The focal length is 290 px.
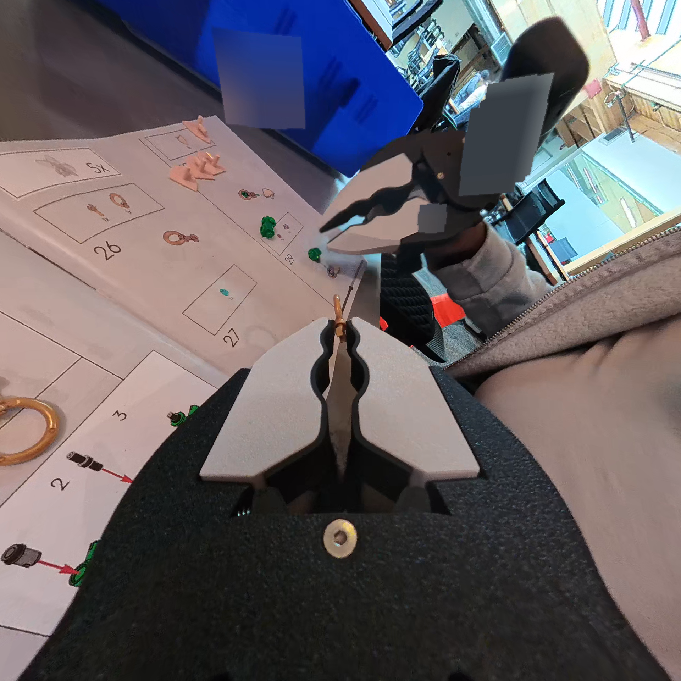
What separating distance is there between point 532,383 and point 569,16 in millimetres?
7064

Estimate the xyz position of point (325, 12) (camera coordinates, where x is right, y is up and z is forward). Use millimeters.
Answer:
(-11, 239, 208)

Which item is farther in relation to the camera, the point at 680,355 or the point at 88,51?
the point at 680,355

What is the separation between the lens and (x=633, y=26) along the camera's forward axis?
418.9 cm

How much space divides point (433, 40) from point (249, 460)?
6.64 m

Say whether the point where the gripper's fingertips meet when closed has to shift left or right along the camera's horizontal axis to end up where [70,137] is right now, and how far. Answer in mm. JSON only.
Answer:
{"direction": "left", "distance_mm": 134}

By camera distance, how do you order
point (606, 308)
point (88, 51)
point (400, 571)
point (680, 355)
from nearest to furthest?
point (400, 571)
point (88, 51)
point (680, 355)
point (606, 308)

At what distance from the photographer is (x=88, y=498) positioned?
0.09 m

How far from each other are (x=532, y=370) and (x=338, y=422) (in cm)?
21.3

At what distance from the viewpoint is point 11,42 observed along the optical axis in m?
0.14

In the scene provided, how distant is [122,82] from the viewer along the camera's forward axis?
0.18m

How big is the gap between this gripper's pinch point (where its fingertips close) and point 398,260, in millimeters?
152

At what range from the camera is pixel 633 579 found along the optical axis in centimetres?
15.6

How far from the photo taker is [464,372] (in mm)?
331

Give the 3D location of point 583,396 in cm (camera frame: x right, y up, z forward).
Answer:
(19.8, -4.5, 23.2)

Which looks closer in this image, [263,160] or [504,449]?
[504,449]

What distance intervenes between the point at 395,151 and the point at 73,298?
0.23 metres

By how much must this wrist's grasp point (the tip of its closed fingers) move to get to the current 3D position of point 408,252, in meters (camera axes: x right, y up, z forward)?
(0.059, 0.068, 0.105)

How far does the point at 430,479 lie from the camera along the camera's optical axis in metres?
0.06

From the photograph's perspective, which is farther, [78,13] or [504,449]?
[78,13]

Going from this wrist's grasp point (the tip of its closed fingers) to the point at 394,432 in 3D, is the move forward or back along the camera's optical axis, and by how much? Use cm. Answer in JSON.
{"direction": "back", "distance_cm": 7.1}

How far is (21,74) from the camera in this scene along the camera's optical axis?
0.14 m

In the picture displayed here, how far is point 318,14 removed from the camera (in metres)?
0.21

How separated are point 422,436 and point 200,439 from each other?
0.06 meters

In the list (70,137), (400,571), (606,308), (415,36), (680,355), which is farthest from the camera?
(415,36)

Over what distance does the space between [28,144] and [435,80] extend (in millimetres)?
3347

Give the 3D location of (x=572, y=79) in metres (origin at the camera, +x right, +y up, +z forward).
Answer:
(0.122, 0.137, 0.150)
